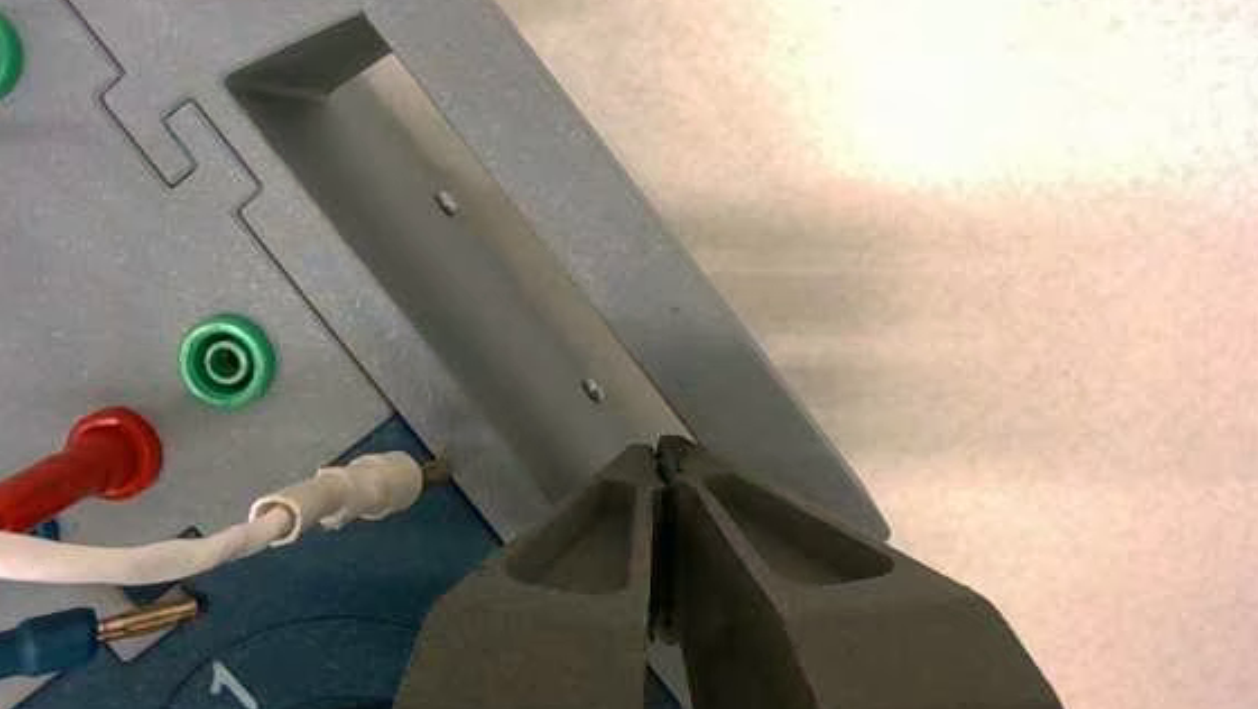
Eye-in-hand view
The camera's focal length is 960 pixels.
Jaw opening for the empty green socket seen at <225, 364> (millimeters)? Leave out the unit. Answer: 14
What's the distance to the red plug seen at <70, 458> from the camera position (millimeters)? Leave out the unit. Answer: 134
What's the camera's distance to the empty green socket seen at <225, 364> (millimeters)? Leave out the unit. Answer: 139
